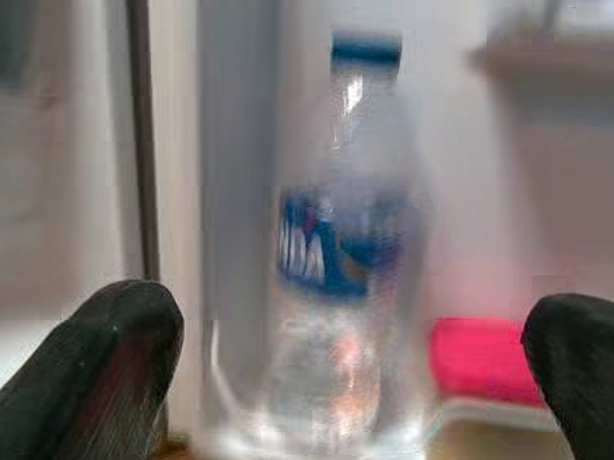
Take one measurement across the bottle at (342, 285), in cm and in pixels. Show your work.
Actual size: about 19.1 cm
Edges: (330, 451), (361, 37)
Apparent size = sqrt((361 - 330)^2 + (451 - 37)^2) = 415 px
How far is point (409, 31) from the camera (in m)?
0.252
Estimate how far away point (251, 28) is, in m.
0.239
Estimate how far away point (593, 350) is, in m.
0.081
